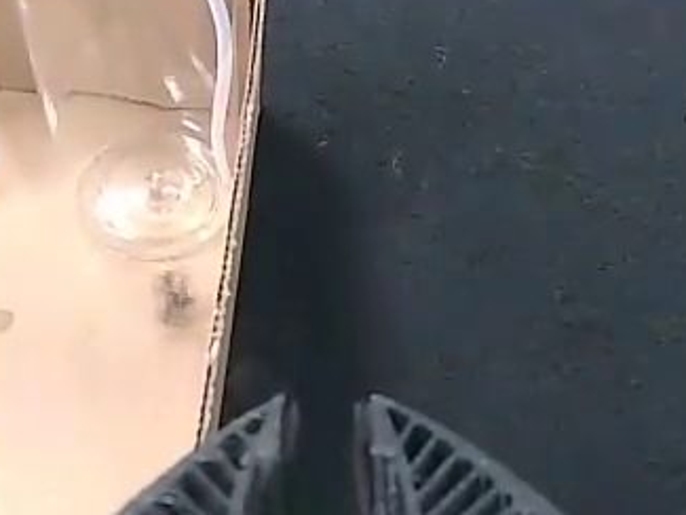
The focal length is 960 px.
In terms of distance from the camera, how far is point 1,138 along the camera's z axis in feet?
0.970

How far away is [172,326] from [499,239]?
99 mm

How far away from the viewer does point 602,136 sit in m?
0.311

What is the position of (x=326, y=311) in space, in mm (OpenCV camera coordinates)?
(-5, 15, 271)

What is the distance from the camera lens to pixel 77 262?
0.274 m

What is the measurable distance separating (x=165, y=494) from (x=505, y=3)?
0.271 metres

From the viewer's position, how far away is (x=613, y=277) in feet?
0.920

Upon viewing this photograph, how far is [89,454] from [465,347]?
10.3cm

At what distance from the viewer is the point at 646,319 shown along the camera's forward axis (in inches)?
10.72

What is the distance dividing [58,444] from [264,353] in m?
0.057

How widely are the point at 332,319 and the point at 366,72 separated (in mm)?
96

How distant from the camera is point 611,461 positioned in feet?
0.808

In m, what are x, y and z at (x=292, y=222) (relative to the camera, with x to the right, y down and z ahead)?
(-0.015, -0.010, 0.288)

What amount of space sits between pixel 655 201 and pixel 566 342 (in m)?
0.063

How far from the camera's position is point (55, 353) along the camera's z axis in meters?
0.259

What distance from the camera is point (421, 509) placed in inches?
4.45

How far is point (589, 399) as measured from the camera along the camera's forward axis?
25.6 centimetres

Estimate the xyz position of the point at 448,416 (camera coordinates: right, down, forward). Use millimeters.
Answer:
(28, 42, 252)
